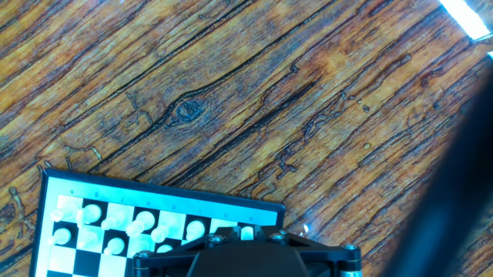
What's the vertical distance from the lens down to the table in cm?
approximately 31.5 cm
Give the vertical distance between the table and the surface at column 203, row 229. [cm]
approximately 1.8 cm
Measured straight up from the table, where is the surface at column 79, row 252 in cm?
approximately 1.6 cm
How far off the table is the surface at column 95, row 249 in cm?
approximately 1.7 cm
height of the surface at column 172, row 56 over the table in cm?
approximately 0.0 cm
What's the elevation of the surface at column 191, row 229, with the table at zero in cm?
approximately 1.9 cm
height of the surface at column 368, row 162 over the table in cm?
approximately 0.0 cm
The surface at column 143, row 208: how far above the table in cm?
approximately 1.6 cm
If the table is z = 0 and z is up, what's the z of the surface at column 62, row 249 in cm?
approximately 1.6 cm
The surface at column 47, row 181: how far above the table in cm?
approximately 1.6 cm
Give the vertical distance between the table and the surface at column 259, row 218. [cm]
approximately 1.5 cm
